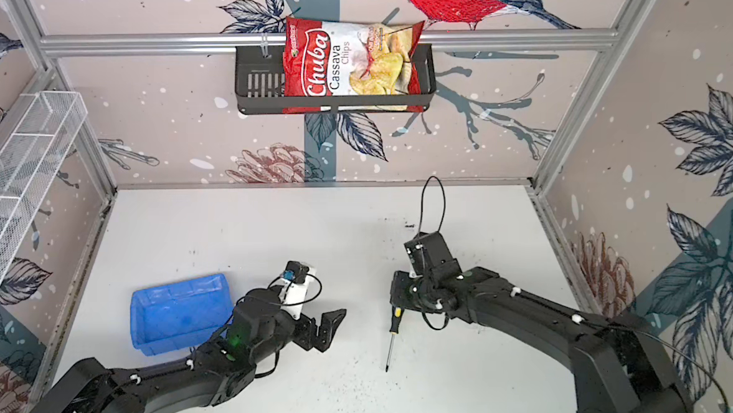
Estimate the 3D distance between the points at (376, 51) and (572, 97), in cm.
53.2
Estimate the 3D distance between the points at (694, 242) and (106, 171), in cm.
129.5
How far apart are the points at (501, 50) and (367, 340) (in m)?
0.70
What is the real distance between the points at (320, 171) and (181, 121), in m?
0.39
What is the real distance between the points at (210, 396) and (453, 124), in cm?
88.0
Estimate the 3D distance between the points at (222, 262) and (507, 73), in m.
0.79
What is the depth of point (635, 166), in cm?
92.4
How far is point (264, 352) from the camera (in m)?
0.71
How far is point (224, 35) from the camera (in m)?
0.96
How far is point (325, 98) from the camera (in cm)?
91.0
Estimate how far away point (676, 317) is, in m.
0.82
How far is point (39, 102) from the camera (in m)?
0.91
